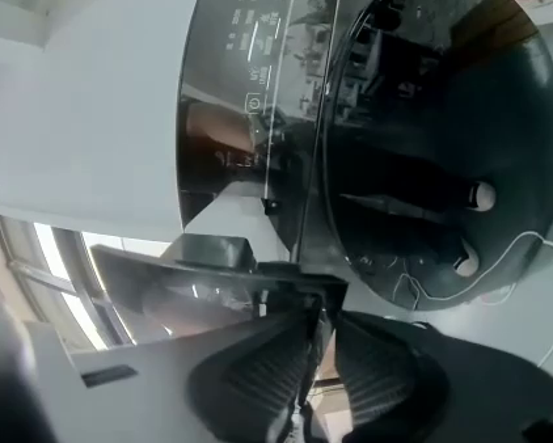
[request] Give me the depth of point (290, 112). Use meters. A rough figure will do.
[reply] 0.17 m.
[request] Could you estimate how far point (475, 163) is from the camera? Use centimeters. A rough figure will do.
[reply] 32 cm.
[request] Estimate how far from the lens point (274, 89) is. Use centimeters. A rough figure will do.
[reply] 16 cm.
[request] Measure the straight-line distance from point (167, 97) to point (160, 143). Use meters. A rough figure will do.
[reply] 0.22 m.
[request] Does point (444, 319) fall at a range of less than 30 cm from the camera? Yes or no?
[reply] No.
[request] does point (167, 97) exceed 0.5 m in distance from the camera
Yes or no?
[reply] Yes.
